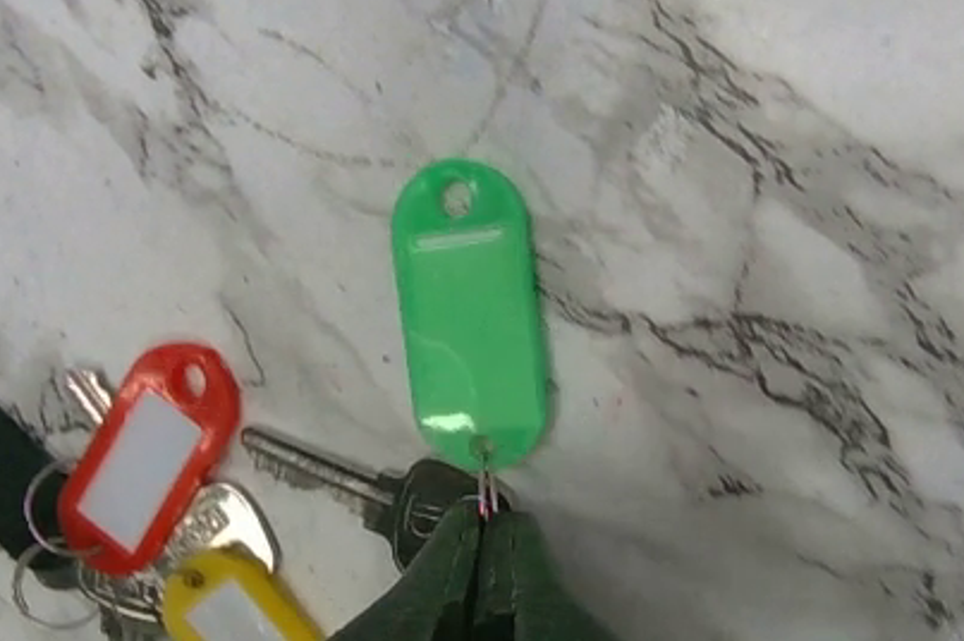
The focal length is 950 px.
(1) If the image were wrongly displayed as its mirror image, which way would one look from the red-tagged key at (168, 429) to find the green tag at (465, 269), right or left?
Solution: left
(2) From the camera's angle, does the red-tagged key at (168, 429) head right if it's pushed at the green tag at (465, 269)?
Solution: yes
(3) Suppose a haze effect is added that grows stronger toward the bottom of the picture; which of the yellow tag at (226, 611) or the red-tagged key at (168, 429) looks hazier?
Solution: the yellow tag
